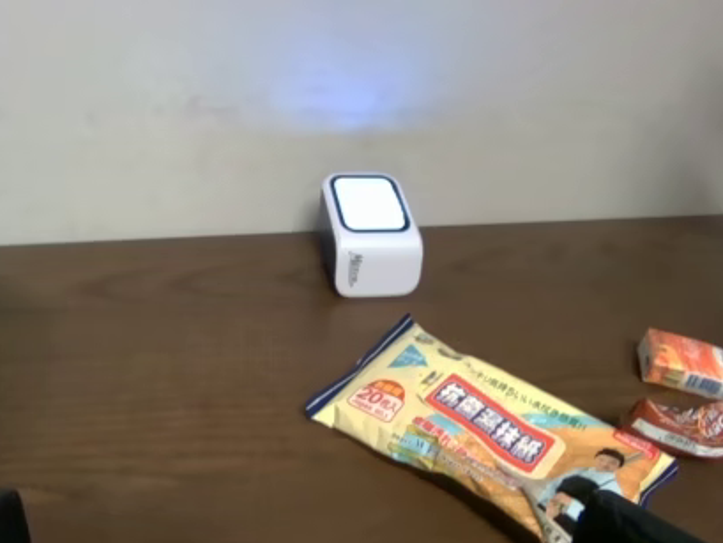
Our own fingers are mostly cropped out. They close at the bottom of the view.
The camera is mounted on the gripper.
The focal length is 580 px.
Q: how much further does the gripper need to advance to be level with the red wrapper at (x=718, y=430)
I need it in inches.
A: 10.4 inches
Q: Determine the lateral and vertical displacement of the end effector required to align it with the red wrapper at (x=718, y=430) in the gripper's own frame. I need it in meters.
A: 0.306 meters to the right and 0.182 meters down
